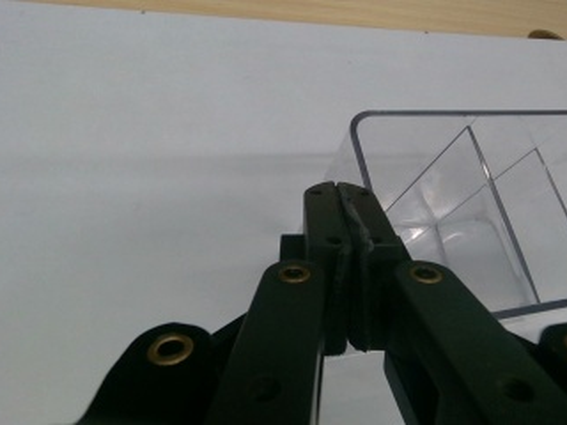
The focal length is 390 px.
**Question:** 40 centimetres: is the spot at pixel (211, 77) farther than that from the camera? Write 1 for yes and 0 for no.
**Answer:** 0

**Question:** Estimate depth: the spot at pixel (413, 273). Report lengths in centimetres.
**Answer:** It's roughly 7.4 centimetres from the lens.

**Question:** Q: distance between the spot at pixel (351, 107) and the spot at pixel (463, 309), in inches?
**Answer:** Roughly 7.7 inches.

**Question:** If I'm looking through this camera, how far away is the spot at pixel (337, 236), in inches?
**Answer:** It's about 3.4 inches away.

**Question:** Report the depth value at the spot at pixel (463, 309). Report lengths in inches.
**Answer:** Its depth is about 2.5 inches.

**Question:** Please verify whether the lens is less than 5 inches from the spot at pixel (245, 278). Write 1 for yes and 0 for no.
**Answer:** 0

